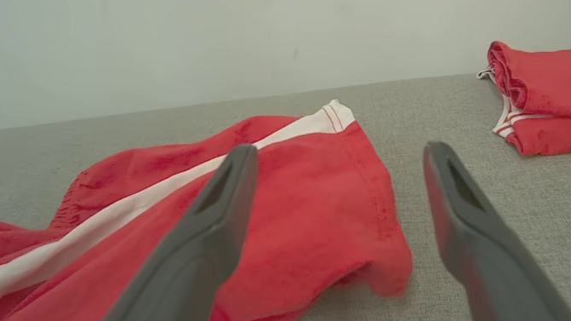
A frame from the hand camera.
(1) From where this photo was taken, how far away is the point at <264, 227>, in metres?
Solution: 0.234 metres
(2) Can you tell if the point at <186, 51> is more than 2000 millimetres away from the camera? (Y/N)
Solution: N
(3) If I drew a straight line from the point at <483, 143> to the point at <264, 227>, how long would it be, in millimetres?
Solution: 193 millimetres
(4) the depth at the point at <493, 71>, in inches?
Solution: 16.1 inches
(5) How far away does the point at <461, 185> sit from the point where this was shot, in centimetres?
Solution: 9.4 centimetres
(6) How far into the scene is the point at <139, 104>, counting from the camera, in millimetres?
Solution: 745 millimetres
